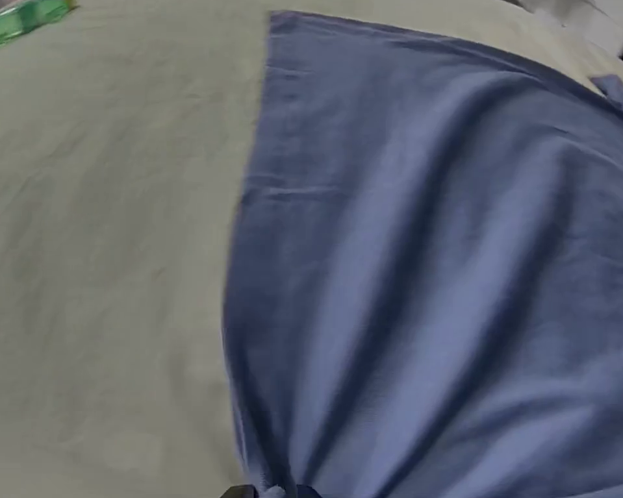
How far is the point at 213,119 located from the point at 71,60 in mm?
206

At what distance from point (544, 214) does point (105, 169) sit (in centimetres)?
23.6

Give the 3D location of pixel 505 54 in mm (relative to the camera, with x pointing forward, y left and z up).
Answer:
(354, -218, 227)

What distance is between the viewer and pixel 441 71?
0.288 m

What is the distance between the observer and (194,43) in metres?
0.285

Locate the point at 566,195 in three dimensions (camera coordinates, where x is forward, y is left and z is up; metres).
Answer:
(0.203, -0.162, 0.042)

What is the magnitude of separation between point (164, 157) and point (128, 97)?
0.083 metres

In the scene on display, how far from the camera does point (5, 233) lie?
13.9 cm

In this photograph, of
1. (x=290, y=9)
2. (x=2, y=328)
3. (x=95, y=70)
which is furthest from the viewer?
(x=290, y=9)

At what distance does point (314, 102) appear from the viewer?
22.4cm

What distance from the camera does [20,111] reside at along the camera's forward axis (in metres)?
0.214

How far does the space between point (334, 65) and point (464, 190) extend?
14.5 centimetres

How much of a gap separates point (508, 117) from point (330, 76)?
0.134 metres

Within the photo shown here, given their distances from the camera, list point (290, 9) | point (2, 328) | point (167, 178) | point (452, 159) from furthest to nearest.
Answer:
point (290, 9)
point (452, 159)
point (167, 178)
point (2, 328)

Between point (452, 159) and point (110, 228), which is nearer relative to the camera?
point (110, 228)

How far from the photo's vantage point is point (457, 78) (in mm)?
282

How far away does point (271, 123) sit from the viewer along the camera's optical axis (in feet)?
0.670

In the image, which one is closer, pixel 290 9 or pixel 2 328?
pixel 2 328

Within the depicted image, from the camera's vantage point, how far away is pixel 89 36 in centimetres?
31.5

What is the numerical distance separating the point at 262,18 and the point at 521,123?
0.259 meters

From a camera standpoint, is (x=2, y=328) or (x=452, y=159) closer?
(x=2, y=328)

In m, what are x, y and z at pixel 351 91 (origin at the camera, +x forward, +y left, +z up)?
(0.242, -0.029, 0.109)

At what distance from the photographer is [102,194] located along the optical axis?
0.159 meters
